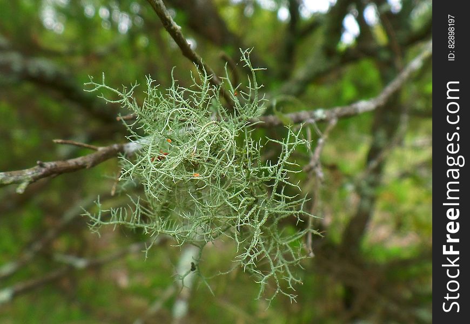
What is the distance between the camera and the lichen clump (inches)?
6.5 inches.

how far is it the surface at <250, 176> to the lichen clump at <213, 176>
In inches, please.
0.5 inches.

When you look at this picture and think about how far things are from the camera, which would you say is nearer, the surface at <328, 116> or the surface at <167, 114>?
The surface at <167, 114>.

What distance separates the surface at <250, 176> from the camera (inches)?
6.3 inches.

